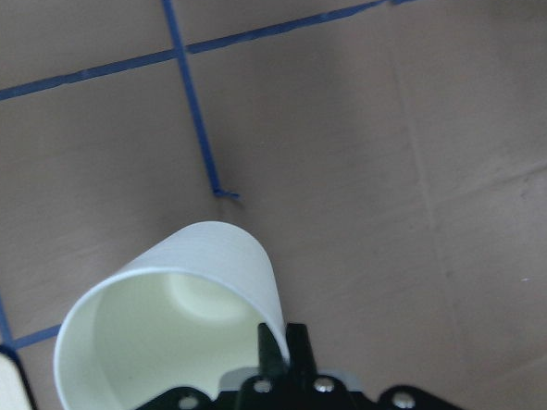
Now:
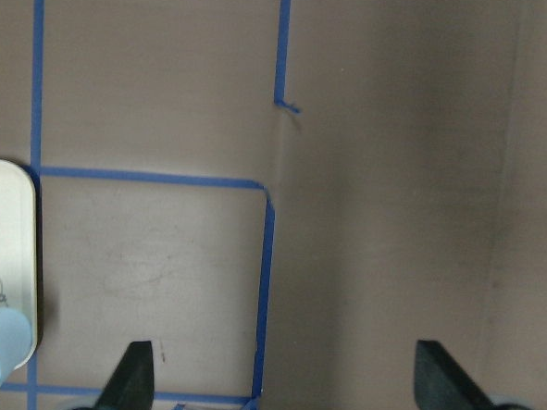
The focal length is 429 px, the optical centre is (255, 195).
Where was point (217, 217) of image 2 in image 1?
hidden
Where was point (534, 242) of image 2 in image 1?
[474, 255]
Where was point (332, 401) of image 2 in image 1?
out of view
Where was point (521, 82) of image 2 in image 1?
[410, 136]
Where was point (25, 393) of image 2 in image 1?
out of view
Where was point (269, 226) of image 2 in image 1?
hidden
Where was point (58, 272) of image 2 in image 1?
out of view
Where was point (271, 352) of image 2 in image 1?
out of view
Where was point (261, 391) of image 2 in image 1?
out of view
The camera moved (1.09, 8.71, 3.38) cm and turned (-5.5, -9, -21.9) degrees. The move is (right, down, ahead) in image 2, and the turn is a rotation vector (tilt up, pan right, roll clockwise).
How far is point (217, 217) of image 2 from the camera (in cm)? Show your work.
Match in image 1: hidden, so can't triangulate
Depth ≈ 45.5 cm
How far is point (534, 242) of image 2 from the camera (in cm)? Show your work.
Match in image 1: (474, 255)
Lens distortion: small
With the camera's turn undone = (474, 255) rotated by (5.5, 9, 21.9) degrees = (525, 314)
Parallax in y = 314 - 242 = 72 px
Pixels from centre = 314 - 195 = 119 px
Depth = (focal length × move down - pixels from centre × move ahead) / parallax = (429 × 8.71 - 119 × 3.38) / 72 = (3736.59 - 402.22) / 72 = 3334.37 / 72 = 46.3 cm
